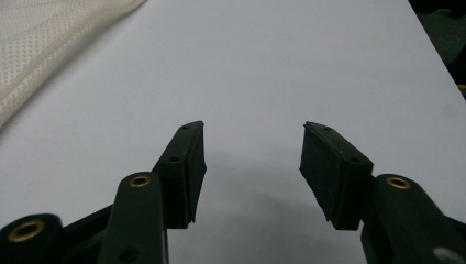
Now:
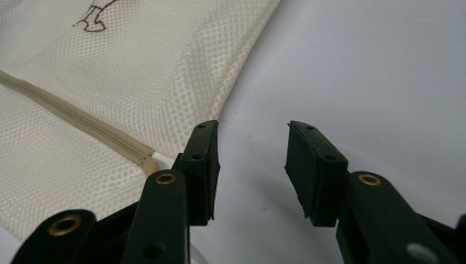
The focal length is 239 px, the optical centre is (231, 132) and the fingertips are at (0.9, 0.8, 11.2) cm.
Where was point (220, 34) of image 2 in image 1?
[20, 46]
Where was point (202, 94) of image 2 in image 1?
out of view
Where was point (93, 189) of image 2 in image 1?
out of view
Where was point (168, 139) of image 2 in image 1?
out of view
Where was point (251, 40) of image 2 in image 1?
[54, 54]
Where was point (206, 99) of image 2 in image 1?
out of view
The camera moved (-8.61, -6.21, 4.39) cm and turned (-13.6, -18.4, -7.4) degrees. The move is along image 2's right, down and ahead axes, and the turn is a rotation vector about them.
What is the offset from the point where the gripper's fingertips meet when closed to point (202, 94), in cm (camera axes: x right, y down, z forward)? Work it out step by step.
Match in image 1: out of view, so can't triangulate
Estimated depth ≈ 15.6 cm
Right of the camera = (x - centre x) * depth / focal length = (202 - 231) * 15.6 / 239 = -1.9 cm
Down from the camera = (y - centre y) * depth / focal length = (94 - 132) * 15.6 / 239 = -2.5 cm
Offset = (right, down, depth) - fingertips = (-1.9, -2.5, 15.6) - (0.9, 0.8, 11.2) = (-2.8, -3.3, 4.4) cm
Between the fingers? no
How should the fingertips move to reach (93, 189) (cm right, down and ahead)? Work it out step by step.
Match in image 1: out of view, so can't triangulate
Estimated depth ≈ 15.1 cm
Right of the camera = (x - centre x) * depth / focal length = (93 - 231) * 15.1 / 239 = -8.7 cm
Down from the camera = (y - centre y) * depth / focal length = (189 - 132) * 15.1 / 239 = 3.6 cm
Offset = (right, down, depth) - fingertips = (-8.7, 3.6, 15.1) - (0.9, 0.8, 11.2) = (-9.6, 2.8, 3.9) cm
Between the fingers? no
